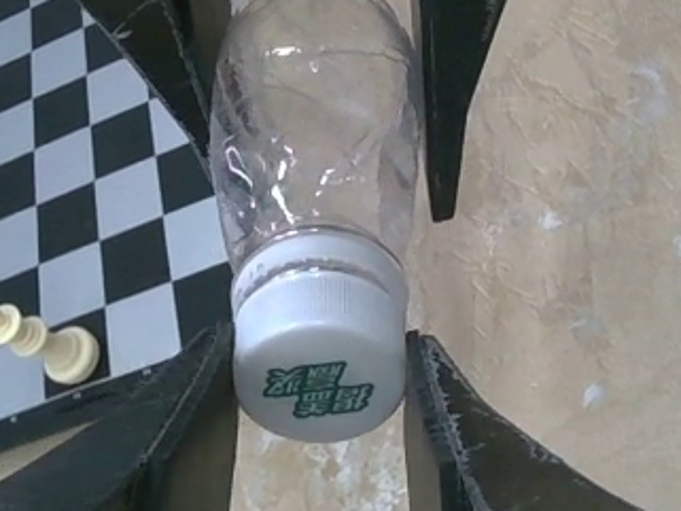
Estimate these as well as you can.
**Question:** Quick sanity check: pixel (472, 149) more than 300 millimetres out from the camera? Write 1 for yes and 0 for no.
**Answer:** 1

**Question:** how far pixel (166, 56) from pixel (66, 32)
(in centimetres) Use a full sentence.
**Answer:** Pixel (166, 56) and pixel (66, 32) sit about 34.0 centimetres from each other.

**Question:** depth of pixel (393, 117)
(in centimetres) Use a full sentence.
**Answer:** The z-distance from the camera to pixel (393, 117) is 16.3 centimetres.

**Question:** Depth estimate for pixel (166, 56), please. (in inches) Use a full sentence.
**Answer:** In camera coordinates, pixel (166, 56) has a depth of 6.6 inches.

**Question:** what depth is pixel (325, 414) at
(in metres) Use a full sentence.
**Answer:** From where the picture was taken, pixel (325, 414) is about 0.139 metres away.

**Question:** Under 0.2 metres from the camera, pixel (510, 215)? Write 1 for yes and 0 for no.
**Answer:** 0

